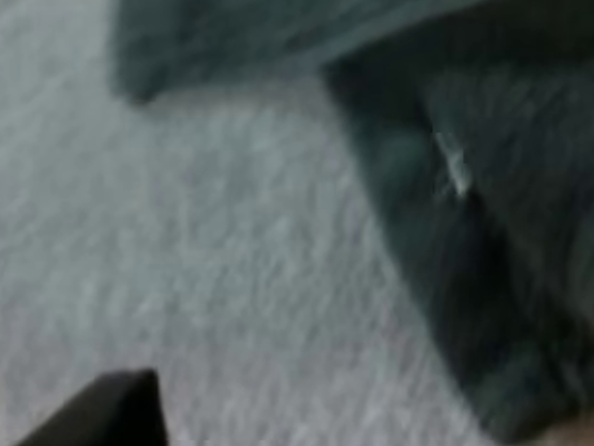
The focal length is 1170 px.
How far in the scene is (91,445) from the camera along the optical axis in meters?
0.098

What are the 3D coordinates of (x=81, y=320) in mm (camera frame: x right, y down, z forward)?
(-37, 17, 211)

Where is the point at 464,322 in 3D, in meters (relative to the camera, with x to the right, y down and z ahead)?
(0.026, 0.015, 0.179)

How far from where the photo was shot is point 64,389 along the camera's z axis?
0.210m

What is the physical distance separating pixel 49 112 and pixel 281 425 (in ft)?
0.234

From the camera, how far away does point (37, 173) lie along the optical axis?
0.711ft

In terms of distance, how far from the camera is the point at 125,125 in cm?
21.1

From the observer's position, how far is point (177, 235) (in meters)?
0.205

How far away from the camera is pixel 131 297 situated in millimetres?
207

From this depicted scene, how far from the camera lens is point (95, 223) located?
21.1 centimetres

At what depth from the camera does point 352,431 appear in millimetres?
191

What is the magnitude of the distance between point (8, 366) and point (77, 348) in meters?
0.014

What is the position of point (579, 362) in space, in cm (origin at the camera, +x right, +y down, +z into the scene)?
(4.2, 2.1, 17.1)

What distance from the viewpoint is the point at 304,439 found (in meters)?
0.195
